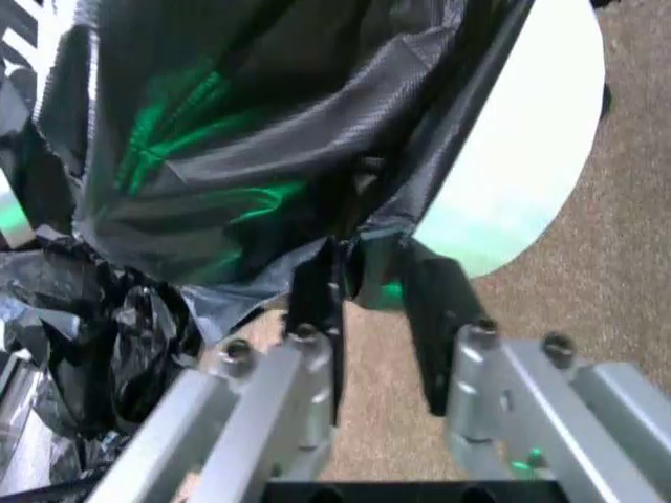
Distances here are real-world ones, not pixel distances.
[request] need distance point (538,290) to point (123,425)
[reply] Roughly 79.0 centimeters.
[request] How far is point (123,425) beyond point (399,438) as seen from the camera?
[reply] Roughly 30.8 centimeters.
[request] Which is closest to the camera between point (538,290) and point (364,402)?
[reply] Point (538,290).
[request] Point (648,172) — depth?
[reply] Roughly 34.2 centimeters.
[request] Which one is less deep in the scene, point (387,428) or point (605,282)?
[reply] Point (605,282).
